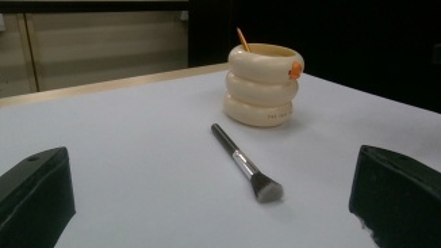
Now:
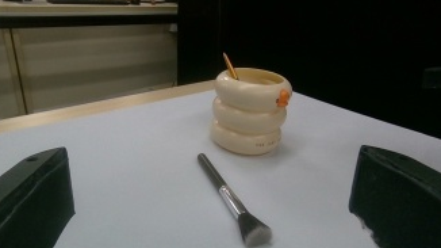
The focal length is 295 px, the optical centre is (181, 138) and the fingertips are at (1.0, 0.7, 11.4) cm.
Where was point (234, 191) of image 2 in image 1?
[247, 155]
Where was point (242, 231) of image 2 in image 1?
[255, 188]
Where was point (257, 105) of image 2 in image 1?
[270, 76]
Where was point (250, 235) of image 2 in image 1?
[263, 191]
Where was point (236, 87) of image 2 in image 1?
[249, 59]
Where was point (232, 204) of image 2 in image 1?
[245, 166]
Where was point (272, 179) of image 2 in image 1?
[284, 148]
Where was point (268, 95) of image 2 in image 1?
[281, 67]
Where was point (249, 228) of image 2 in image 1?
[262, 185]
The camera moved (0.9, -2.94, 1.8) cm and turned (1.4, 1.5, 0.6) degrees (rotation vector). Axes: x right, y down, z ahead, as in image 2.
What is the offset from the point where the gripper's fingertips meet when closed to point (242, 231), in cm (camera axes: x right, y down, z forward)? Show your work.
In image 1: (255, 188)
Lens distortion: small
With the camera's turn undone = (255, 188) rotated by (-1.4, -1.5, -0.6) degrees = (248, 194)
Shift in y = 194 - 231 = -37 px
Pixels from centre = 194 - 138 = 56 px
Depth = (focal length * move down - pixels from centre * move ahead) / shift = (295 * (-2.94) - 56 * 1.8) / (-37) = (-867.3 - 100.8) / (-37) = -968.1 / (-37) = 26.2 cm
Right of the camera = (x - centre x) * depth / focal length = (242 - 181) * 26.2 / 295 = 5.4 cm
Down from the camera = (y - centre y) * depth / focal length = (231 - 138) * 26.2 / 295 = 8.3 cm
Offset = (right, down, depth) - fingertips = (5.4, 8.3, 26.2) - (1.0, 0.7, 11.4) = (4.4, 7.6, 14.8) cm
If I closed now, would that point be between the fingertips? no
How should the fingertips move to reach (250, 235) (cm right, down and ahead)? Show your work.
In image 1: (263, 191)
Lens distortion: small
With the camera's turn undone = (263, 191) rotated by (-1.4, -1.5, -0.6) degrees = (256, 197)
Shift in y = 197 - 235 = -38 px
Pixels from centre = 197 - 138 = 59 px
Depth = (focal length * move down - pixels from centre * move ahead) / shift = (295 * (-2.94) - 59 * 1.8) / (-38) = (-867.3 - 106.2) / (-38) = -973.5 / (-38) = 25.6 cm
Right of the camera = (x - centre x) * depth / focal length = (250 - 181) * 25.6 / 295 = 6.0 cm
Down from the camera = (y - centre y) * depth / focal length = (235 - 138) * 25.6 / 295 = 8.4 cm
Offset = (right, down, depth) - fingertips = (6.0, 8.4, 25.6) - (1.0, 0.7, 11.4) = (5.0, 7.7, 14.2) cm
If I closed now, would that point be between the fingertips? no
